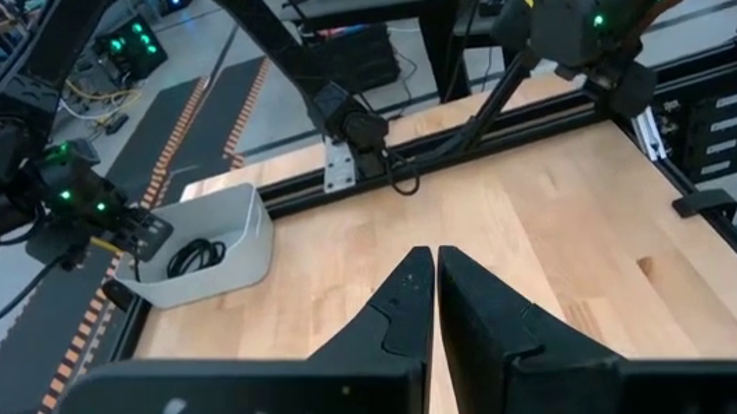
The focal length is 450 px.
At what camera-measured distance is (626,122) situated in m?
0.618

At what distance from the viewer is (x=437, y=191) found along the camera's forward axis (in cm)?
64.6

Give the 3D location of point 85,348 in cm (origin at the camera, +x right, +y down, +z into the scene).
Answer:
(-114.5, 57.2, 188.4)

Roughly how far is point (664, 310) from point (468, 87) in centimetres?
63.8

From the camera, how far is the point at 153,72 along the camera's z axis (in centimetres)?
433.6

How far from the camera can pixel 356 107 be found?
0.622 meters

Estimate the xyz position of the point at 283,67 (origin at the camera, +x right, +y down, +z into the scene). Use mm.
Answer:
(-104, -172, 554)

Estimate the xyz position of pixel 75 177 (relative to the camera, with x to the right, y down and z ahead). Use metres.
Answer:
(-0.299, -0.030, 0.472)

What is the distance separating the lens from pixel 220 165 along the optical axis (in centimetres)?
262.8

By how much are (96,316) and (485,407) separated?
7.603ft

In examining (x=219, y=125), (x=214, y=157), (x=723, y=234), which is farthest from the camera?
(x=219, y=125)

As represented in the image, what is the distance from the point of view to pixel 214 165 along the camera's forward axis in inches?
104.63

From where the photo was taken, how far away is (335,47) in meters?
2.586

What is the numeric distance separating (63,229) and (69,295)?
202.5 cm

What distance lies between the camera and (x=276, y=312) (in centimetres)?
58.1

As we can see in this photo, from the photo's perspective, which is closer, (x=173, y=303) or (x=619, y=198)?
(x=619, y=198)

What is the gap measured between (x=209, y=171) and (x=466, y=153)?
2.230 m

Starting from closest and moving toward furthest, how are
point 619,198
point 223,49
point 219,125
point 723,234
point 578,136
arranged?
point 723,234, point 619,198, point 578,136, point 219,125, point 223,49

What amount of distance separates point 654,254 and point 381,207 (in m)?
0.351

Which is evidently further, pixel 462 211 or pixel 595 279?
pixel 462 211

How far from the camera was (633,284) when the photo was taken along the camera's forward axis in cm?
44.7

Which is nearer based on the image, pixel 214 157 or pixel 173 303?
pixel 173 303

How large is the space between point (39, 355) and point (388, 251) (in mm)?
2009
